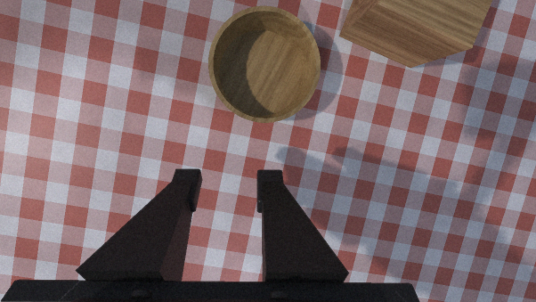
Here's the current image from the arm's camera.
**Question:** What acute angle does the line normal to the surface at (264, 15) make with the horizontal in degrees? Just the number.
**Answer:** 5

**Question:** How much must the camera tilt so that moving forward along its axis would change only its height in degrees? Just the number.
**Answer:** 10

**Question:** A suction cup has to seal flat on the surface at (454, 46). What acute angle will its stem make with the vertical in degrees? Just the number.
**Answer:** 90

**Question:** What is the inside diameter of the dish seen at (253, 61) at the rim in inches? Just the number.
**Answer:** 2.3

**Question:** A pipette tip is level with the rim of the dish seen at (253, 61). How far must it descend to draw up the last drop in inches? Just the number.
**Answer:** 0.8

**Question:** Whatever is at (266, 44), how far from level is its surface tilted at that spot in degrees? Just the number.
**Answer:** 0

